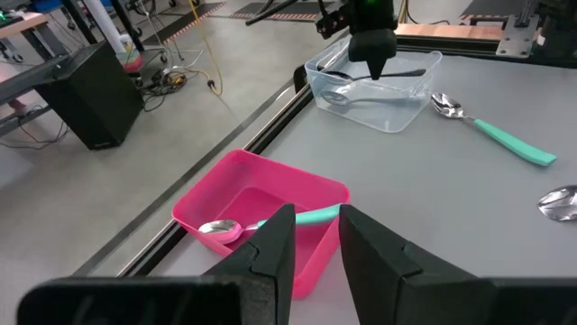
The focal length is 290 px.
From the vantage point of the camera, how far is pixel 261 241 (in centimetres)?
7.4

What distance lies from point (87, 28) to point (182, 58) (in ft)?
2.952

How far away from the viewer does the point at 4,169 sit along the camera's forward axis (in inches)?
90.88

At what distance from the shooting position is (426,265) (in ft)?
0.204

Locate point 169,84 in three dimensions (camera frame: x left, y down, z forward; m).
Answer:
(1.172, -0.774, 2.791)

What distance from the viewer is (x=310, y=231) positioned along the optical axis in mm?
362

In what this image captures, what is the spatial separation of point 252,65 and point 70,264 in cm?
212.4

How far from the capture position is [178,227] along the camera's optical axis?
390 mm

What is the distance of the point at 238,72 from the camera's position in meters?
2.759

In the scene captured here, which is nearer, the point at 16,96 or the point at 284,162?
the point at 284,162

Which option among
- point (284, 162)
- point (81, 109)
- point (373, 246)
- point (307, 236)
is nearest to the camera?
point (373, 246)

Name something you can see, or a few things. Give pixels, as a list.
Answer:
- pink bin (261, 212)

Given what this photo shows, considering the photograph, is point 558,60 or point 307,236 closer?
point 307,236

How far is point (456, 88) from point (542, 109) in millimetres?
126

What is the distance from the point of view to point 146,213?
5.465 ft

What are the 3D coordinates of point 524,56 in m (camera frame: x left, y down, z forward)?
(-0.414, -0.193, 0.513)

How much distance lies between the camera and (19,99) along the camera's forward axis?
269.0 centimetres

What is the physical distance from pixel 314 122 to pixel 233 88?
2.172 meters
